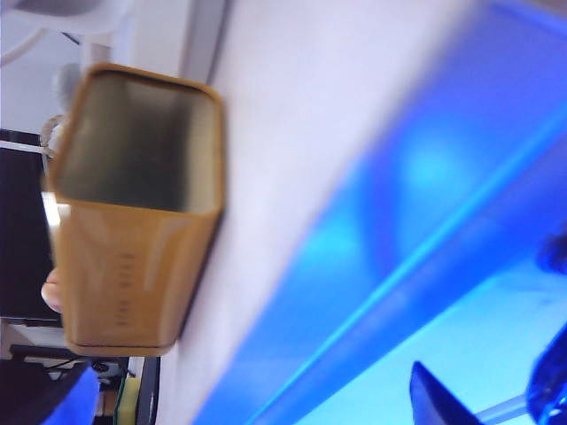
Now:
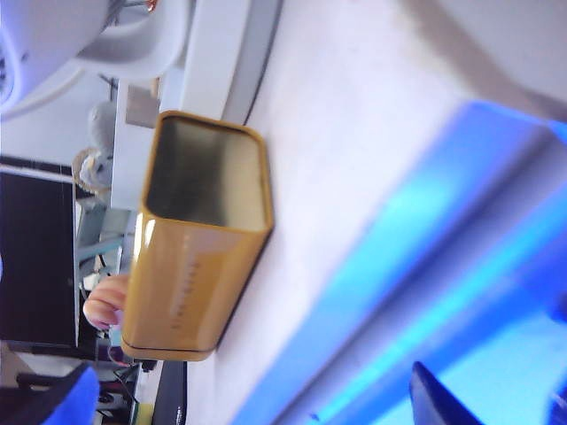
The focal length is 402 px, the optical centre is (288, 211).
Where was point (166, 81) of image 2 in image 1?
[119, 36]
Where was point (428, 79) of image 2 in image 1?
out of view
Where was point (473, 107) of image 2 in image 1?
[487, 12]
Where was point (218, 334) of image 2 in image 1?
[176, 328]
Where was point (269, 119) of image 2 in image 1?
[229, 75]
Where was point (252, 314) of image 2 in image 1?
[205, 312]
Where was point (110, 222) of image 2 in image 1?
hidden
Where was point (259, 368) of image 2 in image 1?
[208, 381]
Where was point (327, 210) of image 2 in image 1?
[275, 191]
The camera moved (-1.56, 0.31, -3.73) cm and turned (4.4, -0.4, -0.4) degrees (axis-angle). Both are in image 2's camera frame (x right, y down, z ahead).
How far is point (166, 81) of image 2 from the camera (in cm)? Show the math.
Same point in image 1: (119, 36)
Lens distortion: small
Corrected for the turn = (119, 36) rotated by (-4.4, 0.4, 0.4) degrees = (128, 71)
Shift in x = 128 - 166 = -38 px
Pixels from centre = 128 - 288 = -160 px
Depth = (focal length * move right - pixels from centre * move ahead) / shift = (402 * (-1.56) - (-160) * (-3.73)) / (-38) = (-627.12 - 596.8) / (-38) = -1223.92 / (-38) = 32.2 cm
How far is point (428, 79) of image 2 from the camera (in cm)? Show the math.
Same point in image 1: out of view, so can't triangulate
Depth by eye: about 9.3 cm
